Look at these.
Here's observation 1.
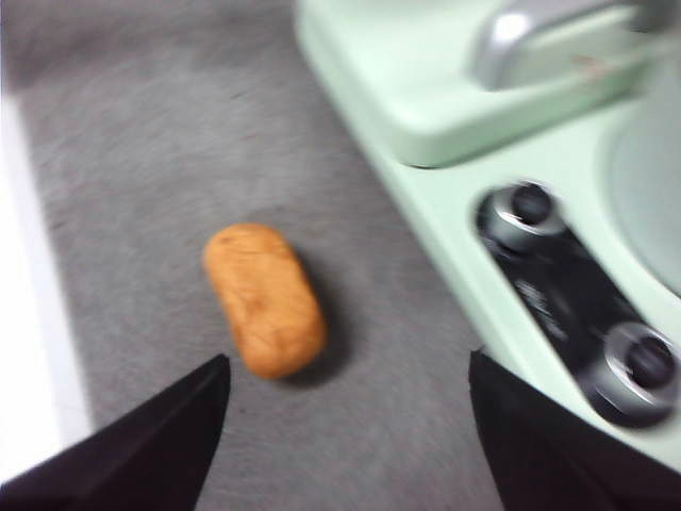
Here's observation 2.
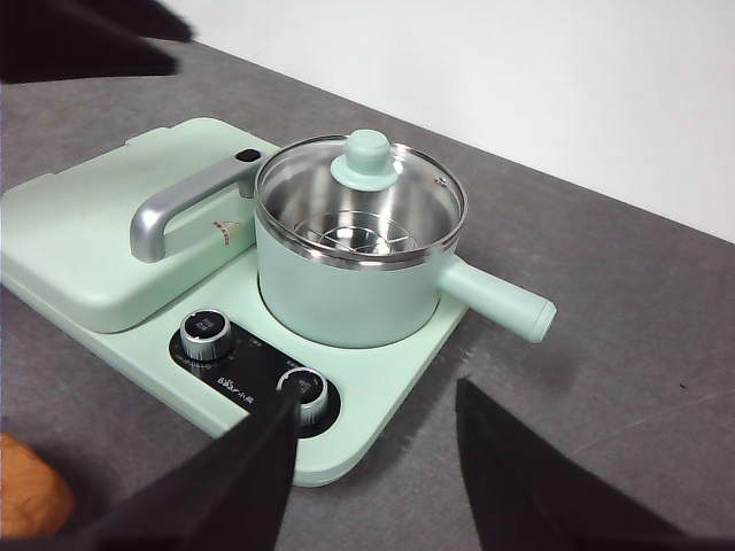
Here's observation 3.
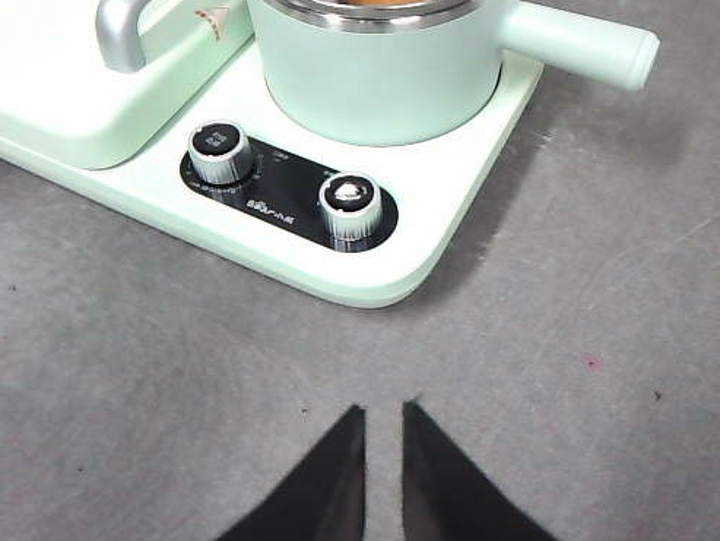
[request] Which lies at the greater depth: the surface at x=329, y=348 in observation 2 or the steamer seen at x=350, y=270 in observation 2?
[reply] the surface at x=329, y=348 in observation 2
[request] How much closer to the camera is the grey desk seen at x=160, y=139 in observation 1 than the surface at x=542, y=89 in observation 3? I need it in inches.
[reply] 5.5 inches
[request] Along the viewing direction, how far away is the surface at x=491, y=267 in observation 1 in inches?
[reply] 9.7 inches
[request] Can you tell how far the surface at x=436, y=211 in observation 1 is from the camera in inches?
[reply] 10.3 inches
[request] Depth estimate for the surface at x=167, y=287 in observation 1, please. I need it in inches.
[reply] 11.7 inches
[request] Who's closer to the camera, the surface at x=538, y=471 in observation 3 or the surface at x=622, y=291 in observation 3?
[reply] the surface at x=538, y=471 in observation 3
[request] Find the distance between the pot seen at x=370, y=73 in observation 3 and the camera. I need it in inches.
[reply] 13.7 inches
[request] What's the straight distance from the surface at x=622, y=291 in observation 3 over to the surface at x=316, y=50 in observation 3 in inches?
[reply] 8.9 inches
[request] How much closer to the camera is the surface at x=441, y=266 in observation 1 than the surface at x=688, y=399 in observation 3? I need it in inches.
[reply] 3.4 inches
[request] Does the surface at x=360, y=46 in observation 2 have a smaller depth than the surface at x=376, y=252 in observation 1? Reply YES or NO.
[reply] NO
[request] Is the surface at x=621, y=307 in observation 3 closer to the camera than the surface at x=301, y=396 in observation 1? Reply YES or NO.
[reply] NO
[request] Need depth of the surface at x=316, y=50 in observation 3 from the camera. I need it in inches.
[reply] 13.6 inches
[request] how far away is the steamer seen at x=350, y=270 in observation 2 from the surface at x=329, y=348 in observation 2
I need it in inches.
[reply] 3.1 inches
